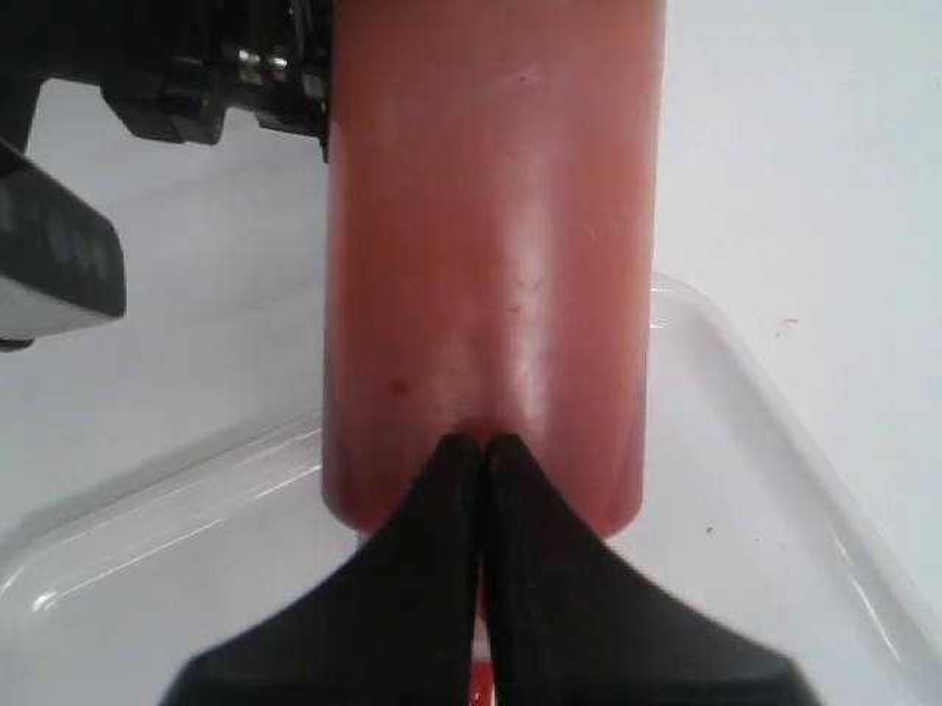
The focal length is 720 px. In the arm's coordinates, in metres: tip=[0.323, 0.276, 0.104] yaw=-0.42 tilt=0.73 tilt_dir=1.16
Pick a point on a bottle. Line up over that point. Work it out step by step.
Bottle: at (495, 121)
Where the gripper would land: (468, 565)
Error right in the picture ≈ 0.001 m
Error up in the picture ≈ 0.062 m
Picture right, in the arm's axes = (cos(yaw), sin(yaw)) = (cos(-0.42), sin(-0.42)) = (0.913, -0.408)
Picture up, in the arm's axes = (-sin(yaw), cos(yaw)) = (0.408, 0.913)
Move = error right × picture right + error up × picture up = 0.001 × (0.913, -0.408) + 0.062 × (0.408, 0.913) = (0.026, 0.056) m
Target = tip + move = (0.323, 0.276) + (0.026, 0.056) = (0.349, 0.332) m
Length of the move = √(0.026² + 0.056²) = 0.062 m
Lined up to begin with (within 0.02 m)? 0.062 ≥ 0.02, so no
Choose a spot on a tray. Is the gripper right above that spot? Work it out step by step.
Tray: at (746, 528)
Where the gripper would land: (468, 565)
Error right in the picture ≈ 0.087 m
Error up in the picture ≈ 0.013 m
Picture right, in the arm's axes = (cos(yaw), sin(yaw)) = (cos(-0.42), sin(-0.42)) = (0.913, -0.408)
Picture up, in the arm's axes = (-sin(yaw), cos(yaw)) = (0.408, 0.913)
Move = error right × picture right + error up × picture up = 0.087 × (0.913, -0.408) + 0.013 × (0.408, 0.913) = (0.085, -0.024) m
Target = tip + move = (0.323, 0.276) + (0.085, -0.024) = (0.408, 0.252) m
Length of the move = √(0.085² + (-0.024)²) = 0.088 m
Lined up (within 0.02 m)? 0.088 ≥ 0.02, so no
